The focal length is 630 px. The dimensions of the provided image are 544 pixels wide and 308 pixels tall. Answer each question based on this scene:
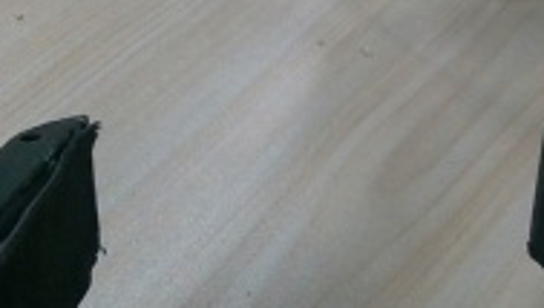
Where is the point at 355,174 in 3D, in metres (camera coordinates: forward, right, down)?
(0.151, 0.020, 0.005)

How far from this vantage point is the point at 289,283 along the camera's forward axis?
138 mm

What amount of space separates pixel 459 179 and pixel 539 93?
0.036m

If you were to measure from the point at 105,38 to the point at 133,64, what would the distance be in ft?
0.041

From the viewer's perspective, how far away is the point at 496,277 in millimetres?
140

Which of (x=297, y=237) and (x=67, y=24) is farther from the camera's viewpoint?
(x=67, y=24)

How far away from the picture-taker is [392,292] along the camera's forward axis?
13.8 cm

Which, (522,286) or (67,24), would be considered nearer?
(522,286)

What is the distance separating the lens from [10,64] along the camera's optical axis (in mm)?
164

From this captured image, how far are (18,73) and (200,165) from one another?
2.21 inches

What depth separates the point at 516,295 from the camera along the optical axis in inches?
5.44

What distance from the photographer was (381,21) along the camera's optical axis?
0.175 meters

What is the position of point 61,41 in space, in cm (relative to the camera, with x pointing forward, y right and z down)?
(16.8, -5.7, -3.1)

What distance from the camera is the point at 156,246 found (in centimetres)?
14.2

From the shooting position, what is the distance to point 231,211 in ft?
0.479

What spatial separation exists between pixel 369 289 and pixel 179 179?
50 mm

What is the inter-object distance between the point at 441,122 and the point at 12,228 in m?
0.116

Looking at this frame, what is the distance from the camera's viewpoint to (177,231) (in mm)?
143

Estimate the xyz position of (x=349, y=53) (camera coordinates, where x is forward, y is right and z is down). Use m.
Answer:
(0.169, 0.021, -0.028)

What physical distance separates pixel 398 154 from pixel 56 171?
0.310ft
